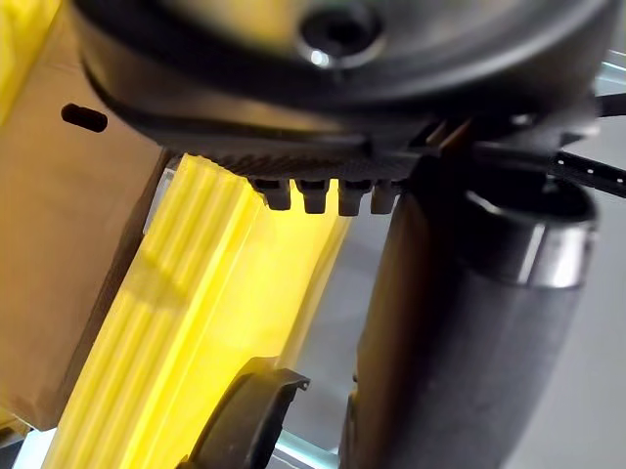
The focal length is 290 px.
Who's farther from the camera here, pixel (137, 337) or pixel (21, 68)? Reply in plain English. Pixel (21, 68) is deeper.
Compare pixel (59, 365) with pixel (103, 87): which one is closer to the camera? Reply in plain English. That would be pixel (103, 87).
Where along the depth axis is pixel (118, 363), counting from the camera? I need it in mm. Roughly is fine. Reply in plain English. I'd estimate 162 millimetres.
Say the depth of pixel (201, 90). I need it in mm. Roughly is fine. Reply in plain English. Maybe 45 millimetres.
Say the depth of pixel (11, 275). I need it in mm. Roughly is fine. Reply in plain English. That's 426 millimetres.
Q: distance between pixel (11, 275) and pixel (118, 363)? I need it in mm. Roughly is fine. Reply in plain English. They're about 446 millimetres apart.
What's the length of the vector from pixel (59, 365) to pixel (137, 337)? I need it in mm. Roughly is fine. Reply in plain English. Straight line: 383 millimetres.
